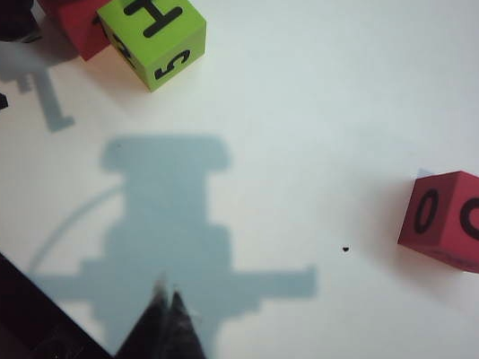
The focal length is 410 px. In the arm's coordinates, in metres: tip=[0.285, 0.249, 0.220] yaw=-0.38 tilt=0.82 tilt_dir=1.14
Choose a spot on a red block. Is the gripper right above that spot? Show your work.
Red block: at (446, 224)
Spot straight below the gripper: (180, 268)
Error right in the picture ≈ 0.159 m
Error up in the picture ≈ 0.030 m
Picture right, in the arm's axes = (cos(yaw), sin(yaw)) = (cos(-0.38), sin(-0.38)) = (0.929, -0.371)
Picture up, in the arm's axes = (-sin(yaw), cos(yaw)) = (0.371, 0.929)
Move = error right × picture right + error up × picture up = 0.159 × (0.929, -0.371) + 0.030 × (0.371, 0.929) = (0.159, -0.031) m
New position = tip + move = (0.285, 0.249) + (0.159, -0.031) = (0.444, 0.218) m
Distance to move = √(0.159² + (-0.031)²) = 0.162 m
Lined up (within 0.02 m)? 0.162 ≥ 0.02, so no
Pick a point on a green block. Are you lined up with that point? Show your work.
Green block: at (154, 27)
Spot straight below the gripper: (180, 268)
Error right in the picture ≈ -0.021 m
Error up in the picture ≈ 0.151 m
Picture right, in the arm's axes = (cos(yaw), sin(yaw)) = (cos(-0.38), sin(-0.38)) = (0.929, -0.371)
Picture up, in the arm's axes = (-sin(yaw), cos(yaw)) = (0.371, 0.929)
Move = error right × picture right + error up × picture up = -0.021 × (0.929, -0.371) + 0.151 × (0.371, 0.929) = (0.037, 0.148) m
New position = tip + move = (0.285, 0.249) + (0.037, 0.148) = (0.322, 0.397) m
Distance to move = √(0.037² + 0.148²) = 0.153 m
Lined up (within 0.02 m)? 0.153 ≥ 0.02, so no
